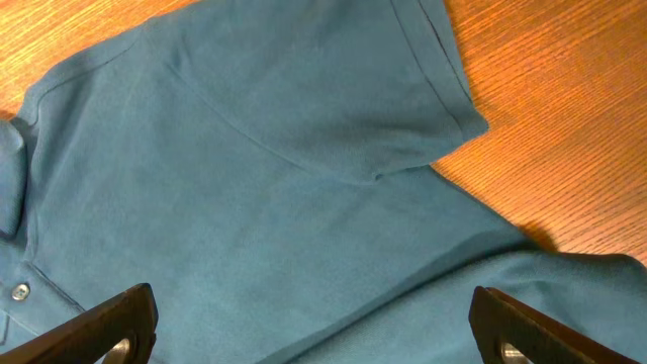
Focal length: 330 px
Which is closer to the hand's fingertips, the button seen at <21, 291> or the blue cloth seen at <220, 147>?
The blue cloth

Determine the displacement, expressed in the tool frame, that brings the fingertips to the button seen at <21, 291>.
236 mm left / 115 mm down / 124 mm forward

